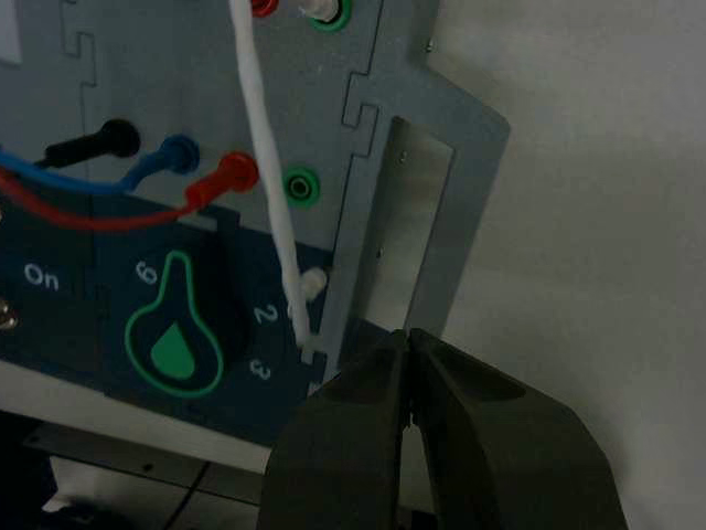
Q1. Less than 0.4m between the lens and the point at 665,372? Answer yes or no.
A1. yes

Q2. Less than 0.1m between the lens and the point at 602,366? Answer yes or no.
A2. no

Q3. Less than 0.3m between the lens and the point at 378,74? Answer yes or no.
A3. yes

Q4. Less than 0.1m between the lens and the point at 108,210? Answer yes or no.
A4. no

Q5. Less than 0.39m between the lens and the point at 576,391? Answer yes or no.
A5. yes

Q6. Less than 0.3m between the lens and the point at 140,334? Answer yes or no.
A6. yes

